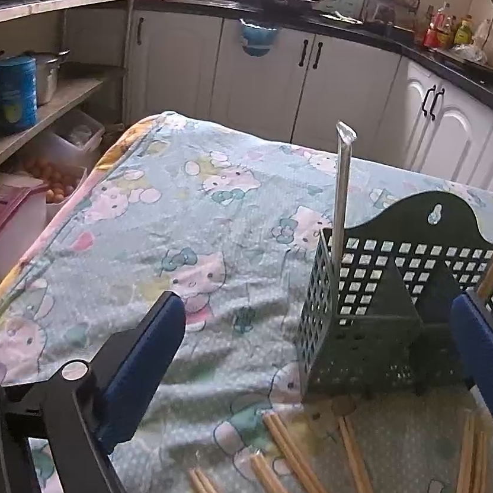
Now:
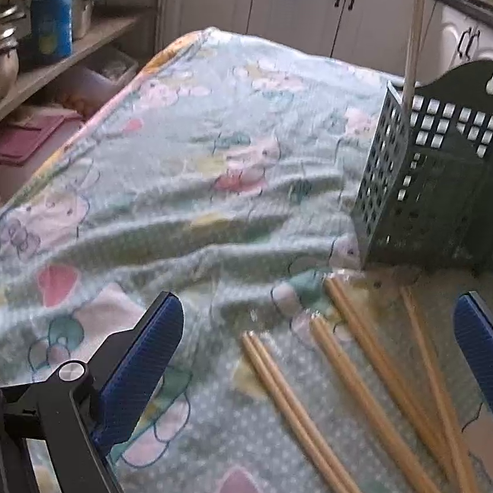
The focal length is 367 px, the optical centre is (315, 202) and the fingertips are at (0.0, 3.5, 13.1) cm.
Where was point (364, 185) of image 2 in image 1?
[304, 317]
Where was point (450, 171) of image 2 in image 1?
[378, 331]
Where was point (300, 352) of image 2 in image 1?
[242, 486]
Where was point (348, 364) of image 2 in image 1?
out of view
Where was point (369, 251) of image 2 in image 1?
[308, 385]
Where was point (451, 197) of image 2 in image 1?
[383, 349]
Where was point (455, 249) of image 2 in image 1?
[398, 372]
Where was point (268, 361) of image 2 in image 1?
out of view
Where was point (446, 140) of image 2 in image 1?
[380, 286]
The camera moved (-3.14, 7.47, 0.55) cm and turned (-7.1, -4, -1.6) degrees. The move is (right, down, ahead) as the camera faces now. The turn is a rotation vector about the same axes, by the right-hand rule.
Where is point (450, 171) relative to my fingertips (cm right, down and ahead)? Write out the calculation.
In image 1: (378, 331)
Lens distortion: too large to triangulate
Depth ≈ 22.4 cm
Right of the camera ≈ 8.6 cm
Down from the camera ≈ -2.0 cm
Offset = (right, down, depth) − fingertips = (8.6, -2.0, 22.4) − (0.0, 3.5, 13.1) = (8.6, -5.5, 9.3) cm
Between the fingers? no
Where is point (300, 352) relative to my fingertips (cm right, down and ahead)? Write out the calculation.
In image 1: (242, 486)
Lens distortion: too large to triangulate
Depth ≈ 20.8 cm
Right of the camera ≈ -0.9 cm
Down from the camera ≈ 9.1 cm
Offset = (right, down, depth) − fingertips = (-0.9, 9.1, 20.8) − (0.0, 3.5, 13.1) = (-0.9, 5.6, 7.7) cm
Between the fingers? no
